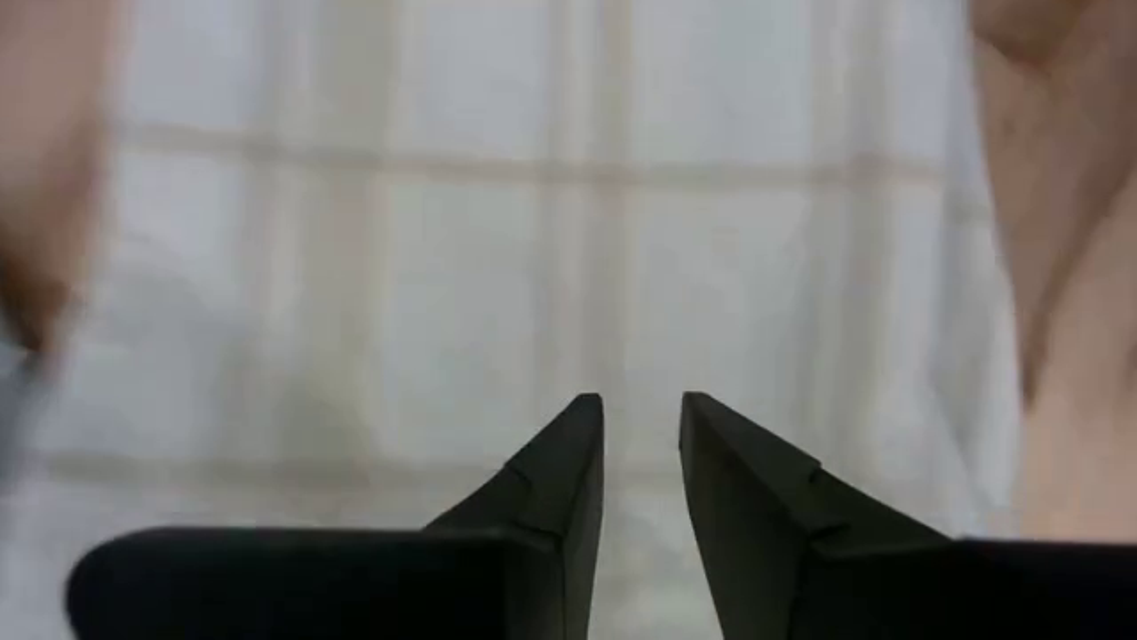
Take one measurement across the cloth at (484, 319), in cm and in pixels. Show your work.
Physical size ≈ 26.0 cm
Edges: (79, 319), (1009, 319)
Size in the image = 1009 - 79 = 930 px
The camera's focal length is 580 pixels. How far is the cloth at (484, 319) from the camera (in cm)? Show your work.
Depth = focal length × physical size / size in the image = 580 × 26.0 / 930 = 16.2 cm
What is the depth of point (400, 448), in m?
0.148
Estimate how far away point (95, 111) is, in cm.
15.0
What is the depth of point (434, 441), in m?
0.150
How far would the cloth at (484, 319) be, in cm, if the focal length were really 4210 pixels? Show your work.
Depth = focal length × physical size / size in the image = 4210 × 26.0 / 930 = 117.7 cm
